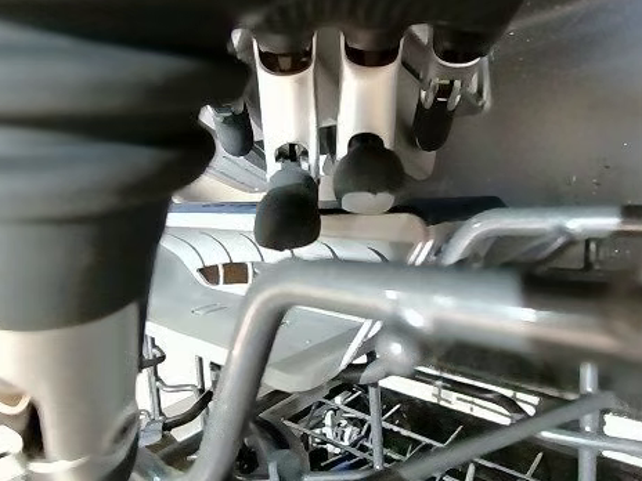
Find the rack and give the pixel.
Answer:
(460, 303)

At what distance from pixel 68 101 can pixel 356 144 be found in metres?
0.10

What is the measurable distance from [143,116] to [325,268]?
0.142 ft

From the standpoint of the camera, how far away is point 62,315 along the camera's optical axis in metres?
0.06

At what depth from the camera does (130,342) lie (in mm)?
72

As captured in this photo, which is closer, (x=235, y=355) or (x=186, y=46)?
(x=186, y=46)

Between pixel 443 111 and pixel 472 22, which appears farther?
pixel 443 111

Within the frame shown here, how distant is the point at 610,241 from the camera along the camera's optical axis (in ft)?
0.77

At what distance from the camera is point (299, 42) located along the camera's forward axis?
12.4cm

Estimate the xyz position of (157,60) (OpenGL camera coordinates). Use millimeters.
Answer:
(-19, 21, -50)

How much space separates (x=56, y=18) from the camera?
0.143 feet

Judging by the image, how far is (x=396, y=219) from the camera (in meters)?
0.16

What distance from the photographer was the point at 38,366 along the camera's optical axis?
6.4cm

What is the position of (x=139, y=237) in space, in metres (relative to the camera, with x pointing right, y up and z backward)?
(-0.027, 0.001, -0.063)

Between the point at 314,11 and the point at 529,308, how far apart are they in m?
0.06

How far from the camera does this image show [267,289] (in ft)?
0.29

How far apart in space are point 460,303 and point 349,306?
2.0 cm

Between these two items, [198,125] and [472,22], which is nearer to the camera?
[198,125]
